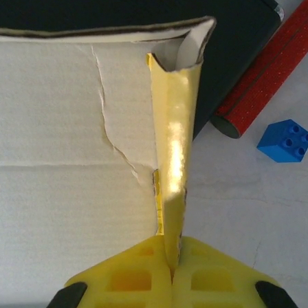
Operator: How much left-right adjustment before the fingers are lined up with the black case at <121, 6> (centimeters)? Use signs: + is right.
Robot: -3.7
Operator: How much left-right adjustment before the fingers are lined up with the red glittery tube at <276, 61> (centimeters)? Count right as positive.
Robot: 10.7
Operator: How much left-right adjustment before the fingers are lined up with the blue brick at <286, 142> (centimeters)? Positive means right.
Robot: 11.5
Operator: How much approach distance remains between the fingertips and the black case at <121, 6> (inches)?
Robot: 6.7
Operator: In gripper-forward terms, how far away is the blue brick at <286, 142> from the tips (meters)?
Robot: 0.173
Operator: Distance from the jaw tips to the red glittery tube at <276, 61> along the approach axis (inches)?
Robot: 8.4
